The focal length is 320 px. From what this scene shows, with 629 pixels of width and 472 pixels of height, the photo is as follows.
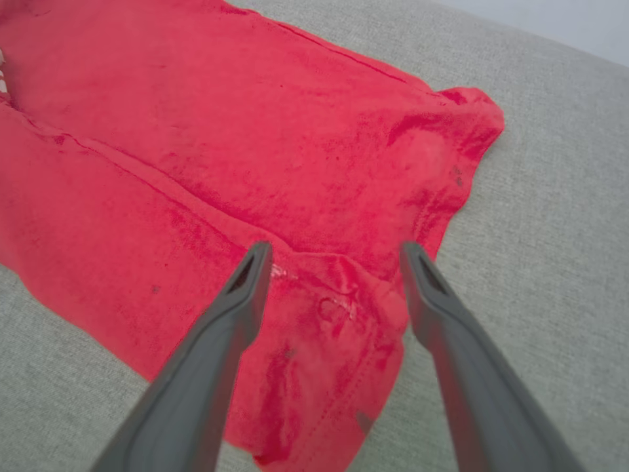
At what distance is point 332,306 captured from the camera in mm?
152

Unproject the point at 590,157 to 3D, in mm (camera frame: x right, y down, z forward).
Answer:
(186, -53, 203)

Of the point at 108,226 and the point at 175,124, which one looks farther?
the point at 175,124

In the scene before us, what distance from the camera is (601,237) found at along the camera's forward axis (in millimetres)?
179

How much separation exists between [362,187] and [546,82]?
0.184 m

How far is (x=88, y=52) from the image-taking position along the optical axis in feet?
0.769

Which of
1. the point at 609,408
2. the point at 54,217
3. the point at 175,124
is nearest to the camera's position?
the point at 609,408

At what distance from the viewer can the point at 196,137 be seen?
0.198 meters

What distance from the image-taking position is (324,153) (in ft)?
0.627

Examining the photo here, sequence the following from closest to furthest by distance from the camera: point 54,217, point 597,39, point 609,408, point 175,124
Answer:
point 609,408
point 54,217
point 175,124
point 597,39

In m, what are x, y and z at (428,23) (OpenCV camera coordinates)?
(0.098, -0.183, 0.266)

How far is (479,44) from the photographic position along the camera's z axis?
0.835 feet

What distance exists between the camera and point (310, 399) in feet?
0.456

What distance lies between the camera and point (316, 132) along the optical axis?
199 mm

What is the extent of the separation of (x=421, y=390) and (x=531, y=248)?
0.101 m

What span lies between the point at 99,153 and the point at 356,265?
160 millimetres

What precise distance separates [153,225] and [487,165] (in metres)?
0.198

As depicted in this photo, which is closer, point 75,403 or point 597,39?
point 75,403

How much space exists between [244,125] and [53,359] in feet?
0.520

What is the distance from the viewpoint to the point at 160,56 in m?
0.231

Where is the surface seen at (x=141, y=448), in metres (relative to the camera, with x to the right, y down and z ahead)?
(-0.029, 0.035, 0.054)

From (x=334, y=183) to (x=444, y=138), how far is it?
7.4 cm

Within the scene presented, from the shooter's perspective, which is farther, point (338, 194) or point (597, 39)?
point (597, 39)
